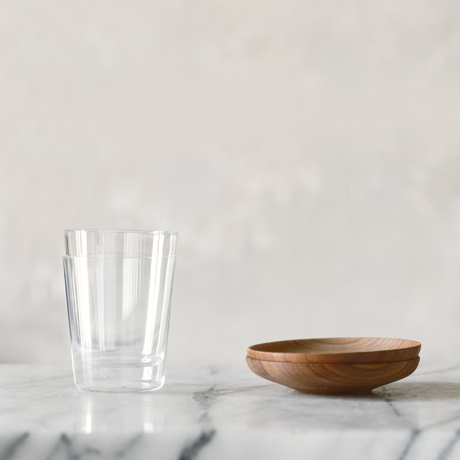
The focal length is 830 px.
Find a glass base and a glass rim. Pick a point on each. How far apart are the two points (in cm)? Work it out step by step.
Glass base: pixel (118, 378), depth ~ 57.2 cm
Glass rim: pixel (122, 231), depth ~ 58.1 cm
Offset across the image ~ 10.1 cm
Depth offset = 58.1 - 57.2 = 0.9 cm
Total distance = sqrt(offset across the image**2 + depth offset**2) = sqrt(10.1**2 + 0.9**2) = 10.1 cm
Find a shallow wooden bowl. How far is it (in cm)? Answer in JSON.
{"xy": [331, 375], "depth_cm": 54.3}
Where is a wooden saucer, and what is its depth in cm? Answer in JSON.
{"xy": [337, 351], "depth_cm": 63.7}
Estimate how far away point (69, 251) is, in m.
0.59
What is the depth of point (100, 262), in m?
0.58
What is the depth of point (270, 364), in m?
0.55
